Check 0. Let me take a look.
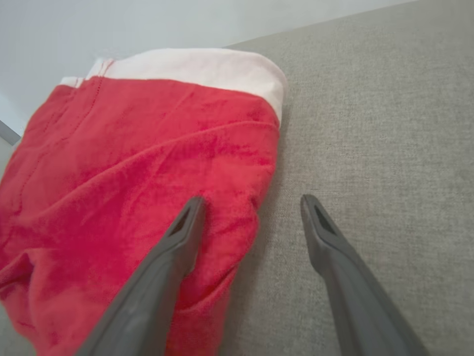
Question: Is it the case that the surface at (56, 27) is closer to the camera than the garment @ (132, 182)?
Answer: no

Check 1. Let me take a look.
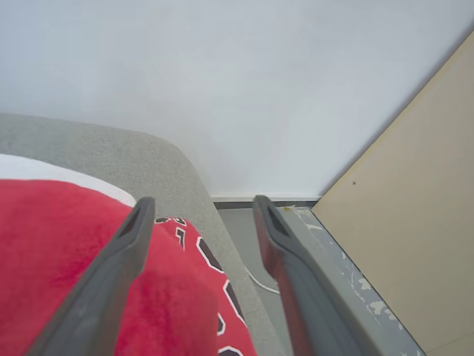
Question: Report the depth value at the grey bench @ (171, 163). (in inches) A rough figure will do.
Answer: 15 inches

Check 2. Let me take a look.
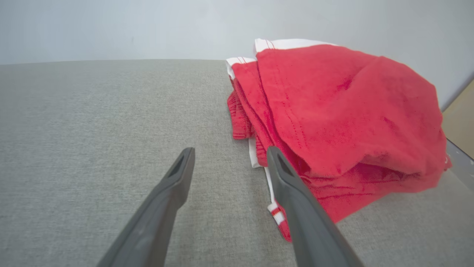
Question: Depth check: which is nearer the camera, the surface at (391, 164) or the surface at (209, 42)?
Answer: the surface at (391, 164)

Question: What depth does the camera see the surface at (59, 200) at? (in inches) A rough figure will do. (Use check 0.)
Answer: 5 inches

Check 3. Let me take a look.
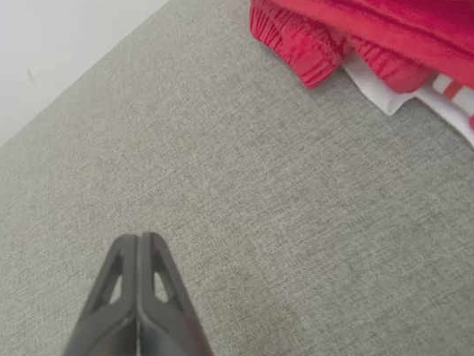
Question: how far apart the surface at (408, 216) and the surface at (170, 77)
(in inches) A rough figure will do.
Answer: 7 inches

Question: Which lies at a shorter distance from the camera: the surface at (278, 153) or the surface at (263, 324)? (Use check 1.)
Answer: the surface at (263, 324)

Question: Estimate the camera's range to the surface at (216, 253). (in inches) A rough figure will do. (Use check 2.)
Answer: 5 inches

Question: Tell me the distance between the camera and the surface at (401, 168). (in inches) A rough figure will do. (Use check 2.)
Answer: 5 inches

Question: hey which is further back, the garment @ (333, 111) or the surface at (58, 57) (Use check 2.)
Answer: the surface at (58, 57)

